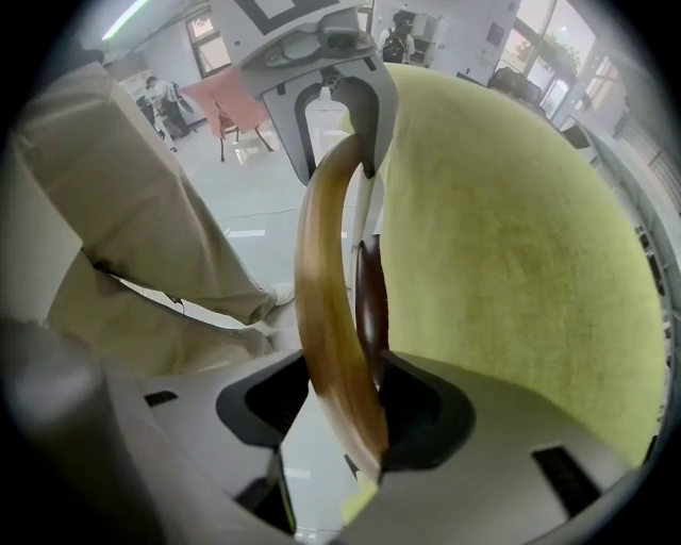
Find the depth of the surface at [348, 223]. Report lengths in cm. That's 101.7 cm.
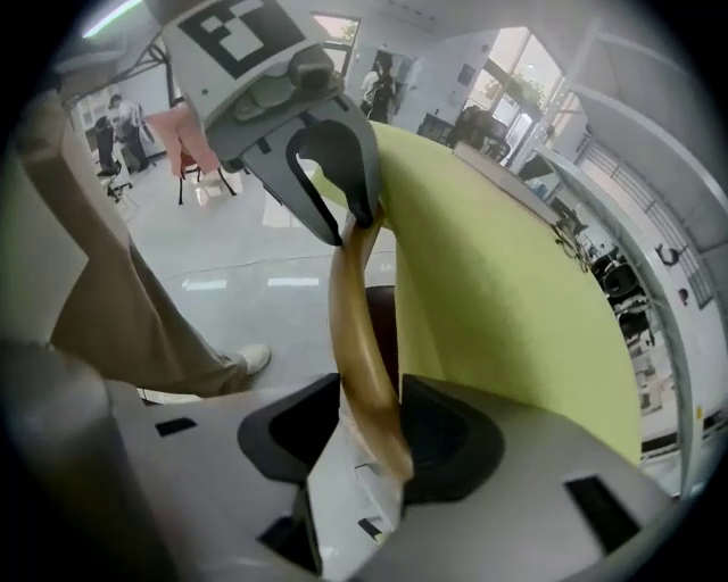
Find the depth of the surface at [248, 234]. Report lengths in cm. That's 106.7 cm.
